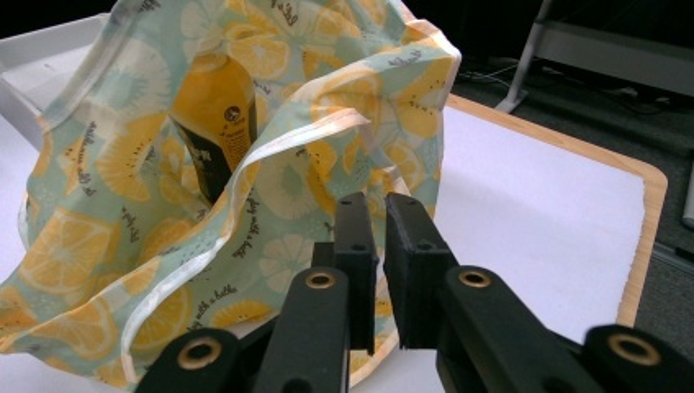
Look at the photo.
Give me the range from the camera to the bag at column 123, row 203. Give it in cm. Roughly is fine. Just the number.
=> 20
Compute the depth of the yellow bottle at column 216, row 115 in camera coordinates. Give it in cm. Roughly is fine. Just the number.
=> 23
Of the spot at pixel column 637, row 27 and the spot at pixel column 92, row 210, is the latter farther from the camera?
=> no
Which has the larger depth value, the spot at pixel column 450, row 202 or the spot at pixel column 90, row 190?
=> spot at pixel column 450, row 202
